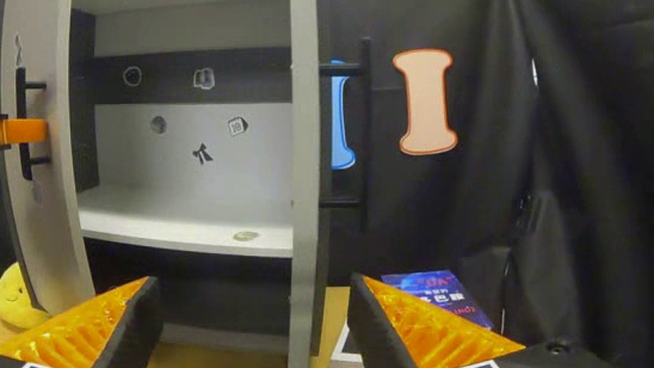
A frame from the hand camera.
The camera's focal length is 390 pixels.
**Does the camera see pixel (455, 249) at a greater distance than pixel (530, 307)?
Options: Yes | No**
Yes

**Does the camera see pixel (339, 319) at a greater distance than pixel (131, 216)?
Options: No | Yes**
Yes

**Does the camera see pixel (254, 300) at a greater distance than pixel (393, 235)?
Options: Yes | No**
No

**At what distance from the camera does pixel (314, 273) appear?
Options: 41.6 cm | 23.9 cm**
23.9 cm

